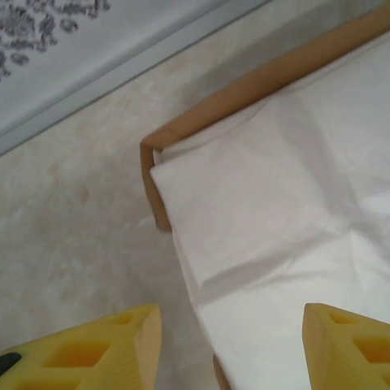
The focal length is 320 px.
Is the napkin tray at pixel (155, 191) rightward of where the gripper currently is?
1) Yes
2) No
2
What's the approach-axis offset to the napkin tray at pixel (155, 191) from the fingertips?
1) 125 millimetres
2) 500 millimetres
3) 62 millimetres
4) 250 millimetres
1
